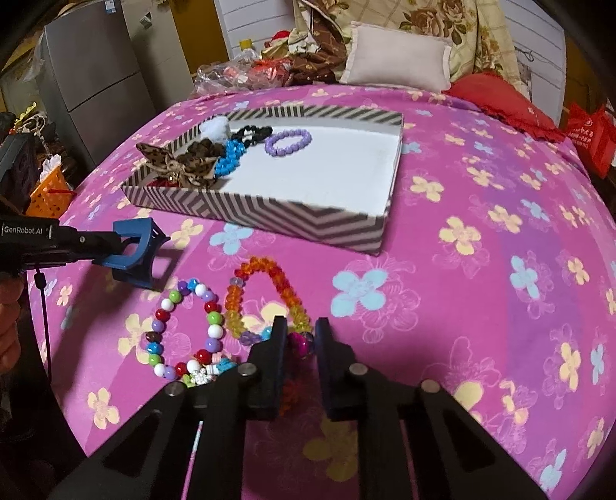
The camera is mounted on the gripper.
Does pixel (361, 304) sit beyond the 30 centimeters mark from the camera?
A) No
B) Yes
A) No
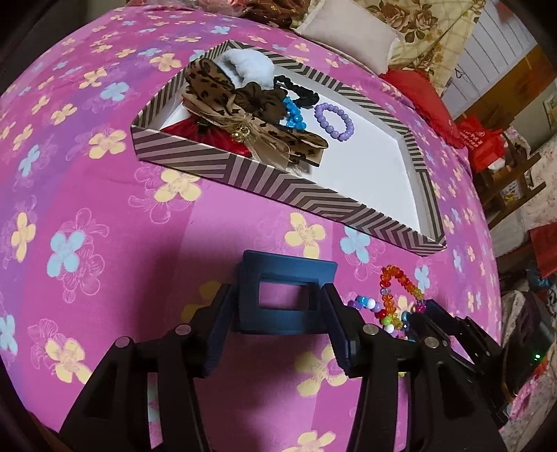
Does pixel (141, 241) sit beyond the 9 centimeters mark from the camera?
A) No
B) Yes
B) Yes
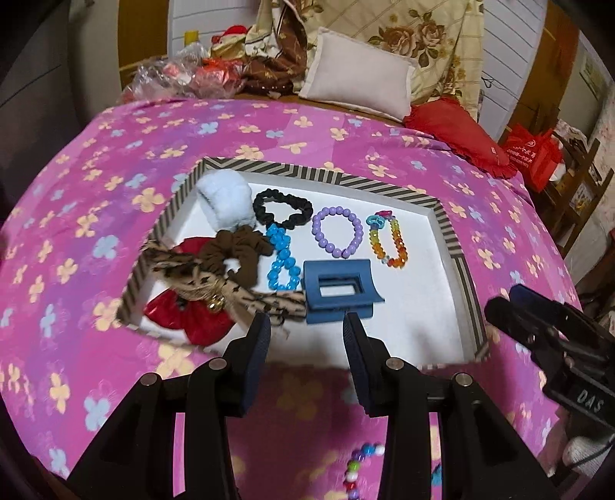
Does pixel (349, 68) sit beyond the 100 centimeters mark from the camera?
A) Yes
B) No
B) No
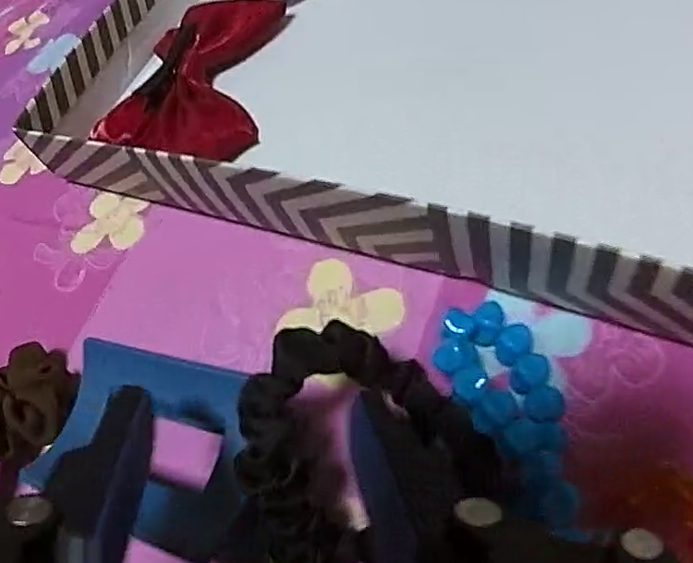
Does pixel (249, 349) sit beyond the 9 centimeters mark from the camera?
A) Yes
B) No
A) Yes
